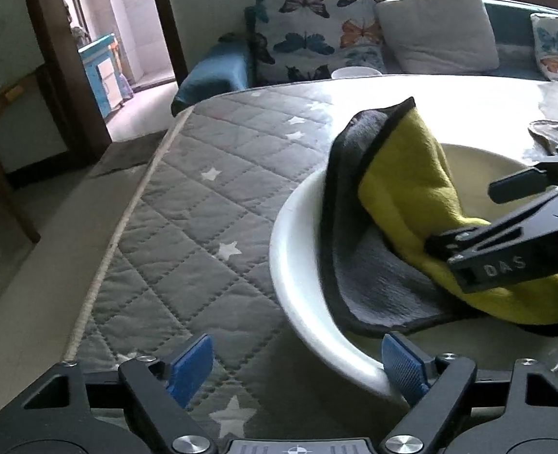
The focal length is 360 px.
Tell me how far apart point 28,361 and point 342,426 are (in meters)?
1.350

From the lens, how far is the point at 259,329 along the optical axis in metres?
0.218

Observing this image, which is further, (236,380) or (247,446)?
(236,380)

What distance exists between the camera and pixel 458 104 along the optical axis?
429mm

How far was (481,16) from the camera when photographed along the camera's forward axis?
4.339ft

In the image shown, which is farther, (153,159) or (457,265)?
(153,159)

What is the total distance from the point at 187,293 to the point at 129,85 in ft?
11.594

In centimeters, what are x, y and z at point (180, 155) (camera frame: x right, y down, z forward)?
(-12.1, -8.8, 42.8)

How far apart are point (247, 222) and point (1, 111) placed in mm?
1840

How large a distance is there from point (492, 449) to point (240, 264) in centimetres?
22.7

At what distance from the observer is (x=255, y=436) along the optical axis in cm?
16.5

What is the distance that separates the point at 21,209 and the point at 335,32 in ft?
5.649

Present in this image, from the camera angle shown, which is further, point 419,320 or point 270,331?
point 270,331

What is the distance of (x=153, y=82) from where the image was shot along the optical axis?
10.750 ft

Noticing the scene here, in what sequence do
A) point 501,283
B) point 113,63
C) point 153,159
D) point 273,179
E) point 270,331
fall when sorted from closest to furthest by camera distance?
point 501,283 < point 270,331 < point 273,179 < point 153,159 < point 113,63

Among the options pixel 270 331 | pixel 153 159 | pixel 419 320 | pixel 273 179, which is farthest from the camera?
pixel 153 159

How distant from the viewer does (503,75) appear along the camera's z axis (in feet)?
4.545

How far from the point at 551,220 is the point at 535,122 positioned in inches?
13.70

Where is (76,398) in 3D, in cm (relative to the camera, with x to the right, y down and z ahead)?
(-4.9, 4.0, 7.0)

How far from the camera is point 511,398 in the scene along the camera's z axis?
2.50 inches

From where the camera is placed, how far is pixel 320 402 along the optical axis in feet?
0.573

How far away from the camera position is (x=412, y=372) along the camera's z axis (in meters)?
0.099

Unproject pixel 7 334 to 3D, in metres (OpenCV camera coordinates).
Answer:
(-1.144, 0.419, 1.143)
